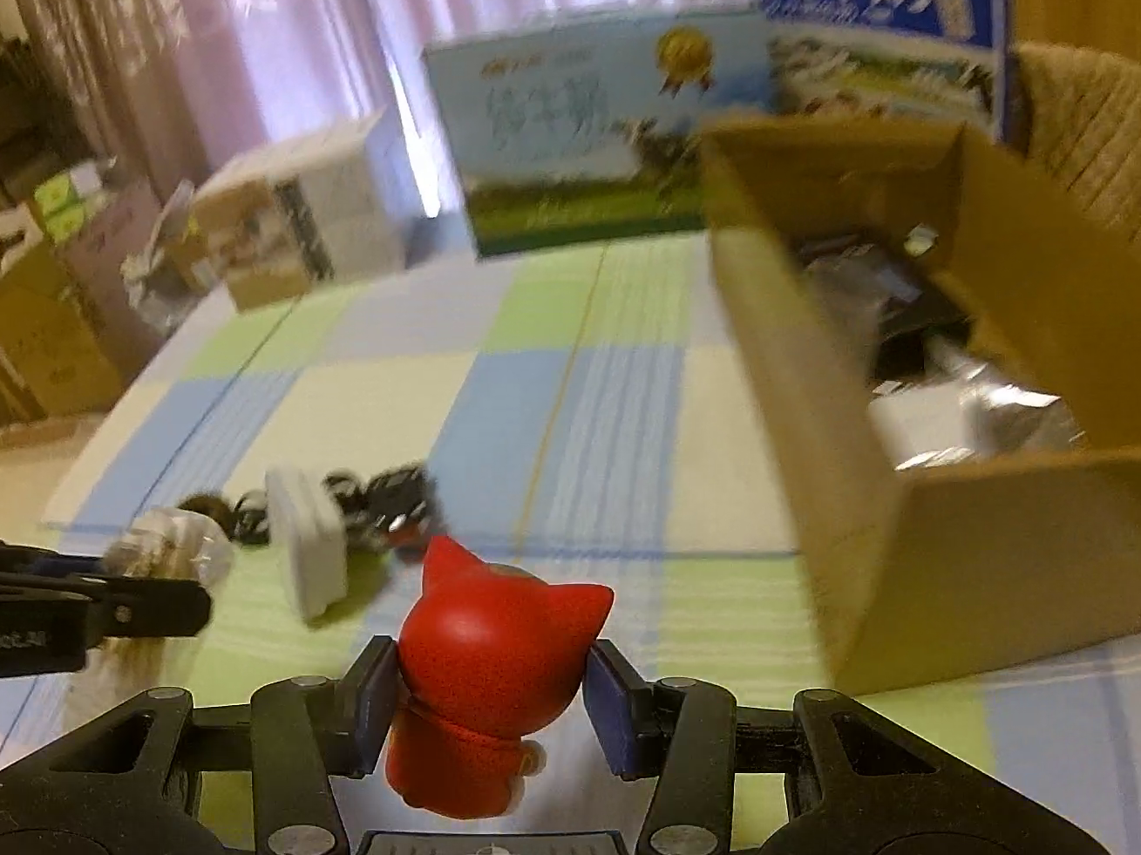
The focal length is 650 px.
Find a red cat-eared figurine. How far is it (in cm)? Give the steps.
Pixel: (495, 643)
Endpoints: (399, 661), (560, 713)
Size in the image = sqrt((560 - 399)^2 + (713 - 661)^2) = 169 px
Physical size ≈ 3.6 cm
Depth = focal length * physical size / size in the image = 650 * 3.6 / 169 = 13.8 cm
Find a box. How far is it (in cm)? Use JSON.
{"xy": [568, 120], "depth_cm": 45.4}
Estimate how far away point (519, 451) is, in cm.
37.9
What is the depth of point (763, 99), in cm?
41.7
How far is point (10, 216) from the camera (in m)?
1.140
